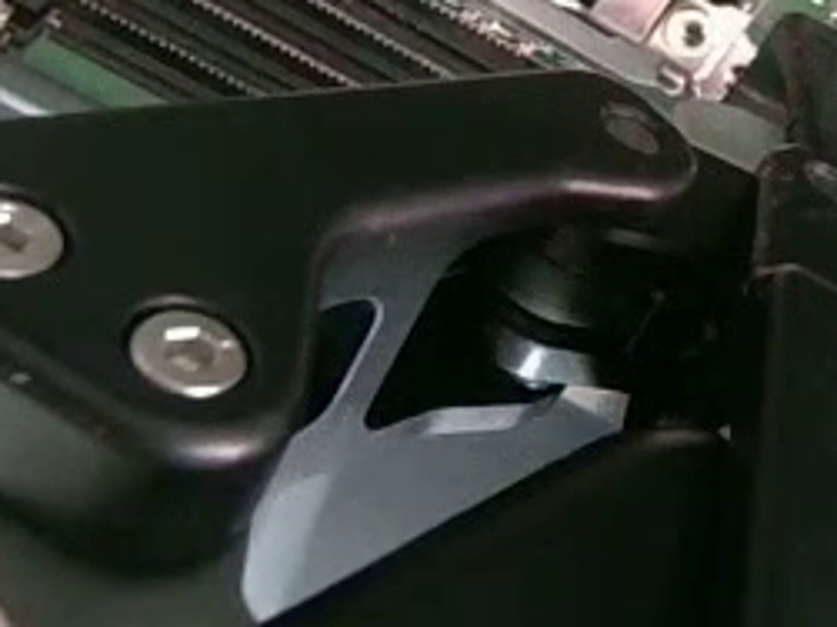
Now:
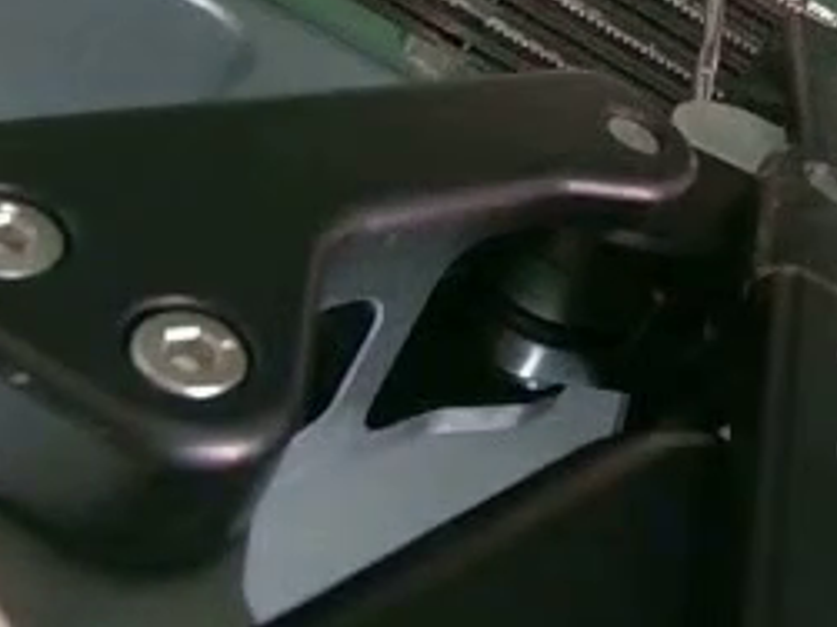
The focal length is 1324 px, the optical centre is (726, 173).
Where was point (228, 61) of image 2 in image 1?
hidden
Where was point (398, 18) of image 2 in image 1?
hidden
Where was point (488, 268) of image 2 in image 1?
on the gripper
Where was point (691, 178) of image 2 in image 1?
on the gripper
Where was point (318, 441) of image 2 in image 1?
on the gripper
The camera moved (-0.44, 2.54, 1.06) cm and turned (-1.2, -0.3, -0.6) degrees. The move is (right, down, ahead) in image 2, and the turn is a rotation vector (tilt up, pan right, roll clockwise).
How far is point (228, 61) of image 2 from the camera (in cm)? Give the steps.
Match in image 1: hidden, so can't triangulate
Depth by eye ~ 20.6 cm
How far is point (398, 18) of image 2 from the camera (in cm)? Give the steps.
Match in image 1: hidden, so can't triangulate
Depth by eye ~ 21.6 cm
